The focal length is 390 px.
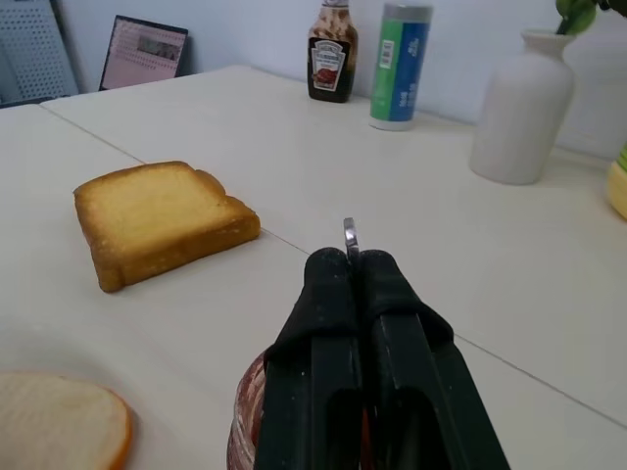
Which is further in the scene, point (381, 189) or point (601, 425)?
point (381, 189)

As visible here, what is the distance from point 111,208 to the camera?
0.934 ft

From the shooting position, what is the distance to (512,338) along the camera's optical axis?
0.226m

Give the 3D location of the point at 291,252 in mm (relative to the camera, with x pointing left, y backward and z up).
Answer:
(12, -285, -12)

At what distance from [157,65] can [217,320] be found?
865mm

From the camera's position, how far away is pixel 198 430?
0.171m

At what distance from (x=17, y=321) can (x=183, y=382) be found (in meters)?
0.110

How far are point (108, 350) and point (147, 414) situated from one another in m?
0.049

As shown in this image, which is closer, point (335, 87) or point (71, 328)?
point (71, 328)

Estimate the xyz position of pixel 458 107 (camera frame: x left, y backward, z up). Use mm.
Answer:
(-214, -550, 185)

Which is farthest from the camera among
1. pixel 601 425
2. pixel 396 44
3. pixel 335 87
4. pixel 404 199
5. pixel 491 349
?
pixel 335 87

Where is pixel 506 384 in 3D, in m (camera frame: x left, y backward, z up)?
(-0.103, -0.200, -0.077)

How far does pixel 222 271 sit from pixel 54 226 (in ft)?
0.476

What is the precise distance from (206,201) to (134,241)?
0.213ft

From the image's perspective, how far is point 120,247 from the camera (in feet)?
0.810

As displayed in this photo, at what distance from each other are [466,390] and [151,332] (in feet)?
0.641

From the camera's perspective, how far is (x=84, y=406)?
0.165 metres

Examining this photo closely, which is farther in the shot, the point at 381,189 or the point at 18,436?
the point at 381,189

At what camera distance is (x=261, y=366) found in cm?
10.3

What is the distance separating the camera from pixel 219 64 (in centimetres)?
82.7

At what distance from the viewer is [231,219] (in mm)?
280

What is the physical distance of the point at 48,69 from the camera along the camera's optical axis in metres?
1.223

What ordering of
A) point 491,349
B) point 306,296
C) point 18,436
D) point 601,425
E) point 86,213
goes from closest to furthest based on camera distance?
point 306,296 → point 18,436 → point 601,425 → point 491,349 → point 86,213
